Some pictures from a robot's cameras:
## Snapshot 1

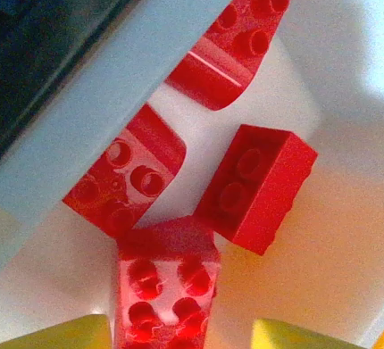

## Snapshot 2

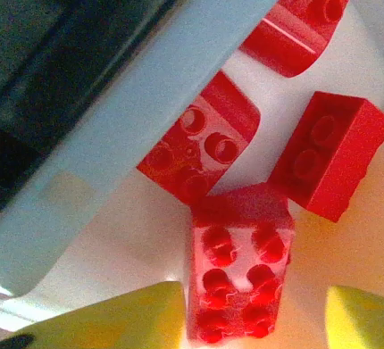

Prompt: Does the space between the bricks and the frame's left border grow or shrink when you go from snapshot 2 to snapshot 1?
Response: Shrink

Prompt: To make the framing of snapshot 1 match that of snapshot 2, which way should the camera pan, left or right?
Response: Left

